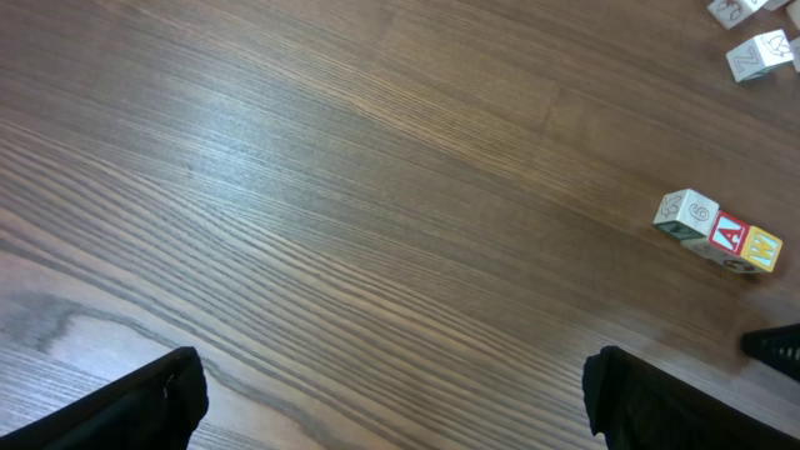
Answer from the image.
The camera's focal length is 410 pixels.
Teleop here, how wide is the yellow block so I can set the jaws? Answer: Around 2.9 cm
what is distance between the yellow block located at column 763, row 244 and the cube located at column 688, row 211 Answer: Around 6.8 cm
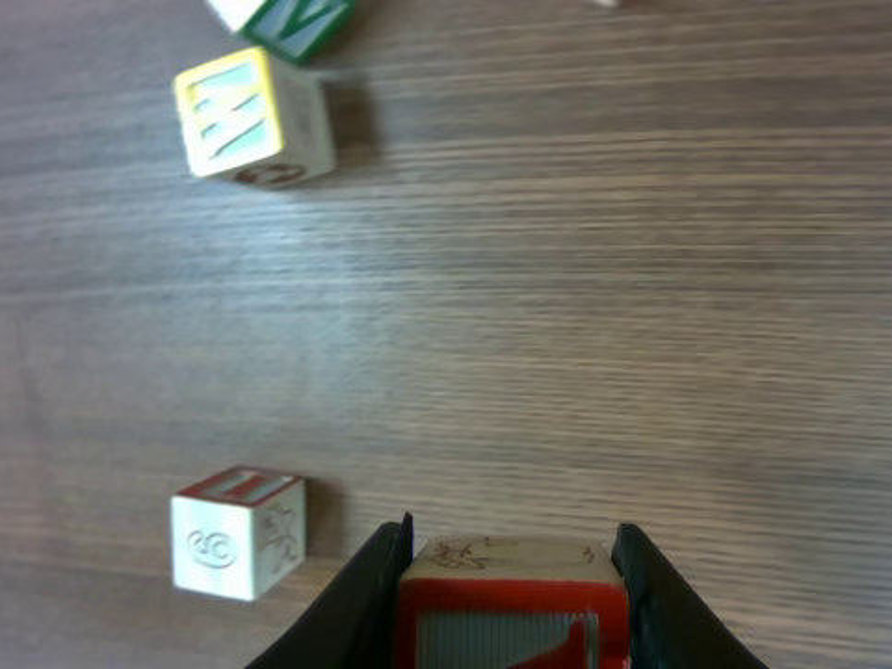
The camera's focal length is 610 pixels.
Teleop here, how wide is the bird-marked cube located at column 248, row 101 so I can set the jaws? Answer: Around 4.2 cm
